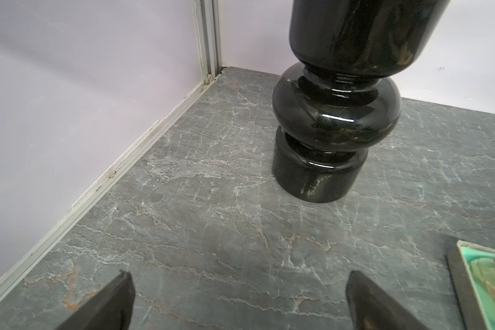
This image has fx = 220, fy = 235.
Prompt: Left or right of the gripper: the black vase @ 331,121? Answer in a sentence.
Response: The answer is right.

Prompt: Is moving up or moving down in the wrist cam view what aims the gripper at the black vase @ 331,121? Tell me briefly.
Response: Up in the wrist-cam view.

Prompt: How far forward along the gripper's axis does the black vase @ 331,121 sit relative to the gripper's fingertips? Tell me briefly.
Response: 0.094 metres or so.

